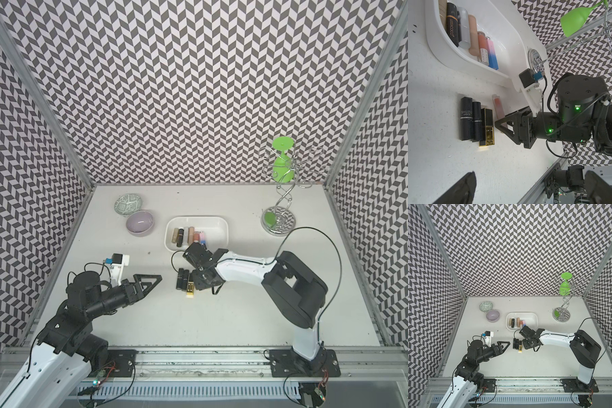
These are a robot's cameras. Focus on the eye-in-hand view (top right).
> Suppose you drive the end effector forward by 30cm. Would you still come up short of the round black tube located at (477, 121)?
No.
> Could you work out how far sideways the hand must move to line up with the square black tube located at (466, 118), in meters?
It comes to 0.113m to the left.
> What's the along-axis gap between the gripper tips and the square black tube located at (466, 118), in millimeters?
It's 128mm.
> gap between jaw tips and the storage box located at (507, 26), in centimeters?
36.2cm away.
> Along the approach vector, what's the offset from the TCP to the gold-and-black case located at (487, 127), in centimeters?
14.6cm.
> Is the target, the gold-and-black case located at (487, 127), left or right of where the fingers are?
Looks like left.
